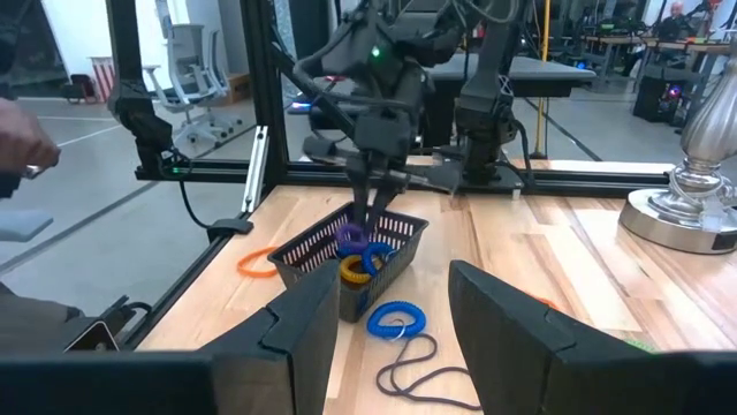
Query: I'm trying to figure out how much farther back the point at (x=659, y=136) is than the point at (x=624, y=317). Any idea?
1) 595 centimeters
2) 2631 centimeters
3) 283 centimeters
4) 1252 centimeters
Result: 3) 283 centimeters
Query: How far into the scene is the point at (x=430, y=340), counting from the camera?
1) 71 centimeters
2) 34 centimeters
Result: 2) 34 centimeters
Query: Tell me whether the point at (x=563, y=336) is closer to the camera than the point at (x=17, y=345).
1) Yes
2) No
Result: 1) Yes
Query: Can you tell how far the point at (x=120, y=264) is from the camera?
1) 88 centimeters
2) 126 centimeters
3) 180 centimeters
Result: 3) 180 centimeters
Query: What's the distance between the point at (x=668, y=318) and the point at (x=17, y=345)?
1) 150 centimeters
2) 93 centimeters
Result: 2) 93 centimeters
